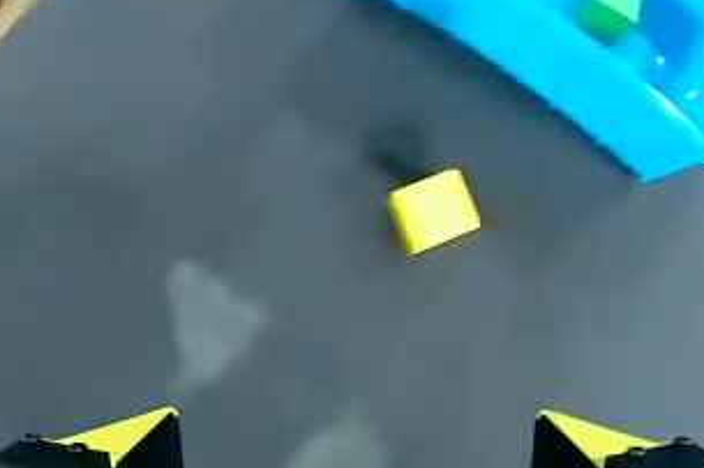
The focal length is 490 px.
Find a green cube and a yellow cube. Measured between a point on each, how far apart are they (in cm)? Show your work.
Green cube: at (612, 10), depth ~ 22.8 cm
Yellow cube: at (432, 208), depth ~ 21.9 cm
Difference in the image plane ~ 16.2 cm
Depth difference = 22.8 - 21.9 = 0.9 cm
Straight-line distance = sqrt(difference in the image plane**2 + depth difference**2) = sqrt(16.2**2 + 0.9**2) = 16.2 cm
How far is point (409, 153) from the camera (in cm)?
25.3
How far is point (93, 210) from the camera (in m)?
0.247
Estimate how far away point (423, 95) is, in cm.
25.7
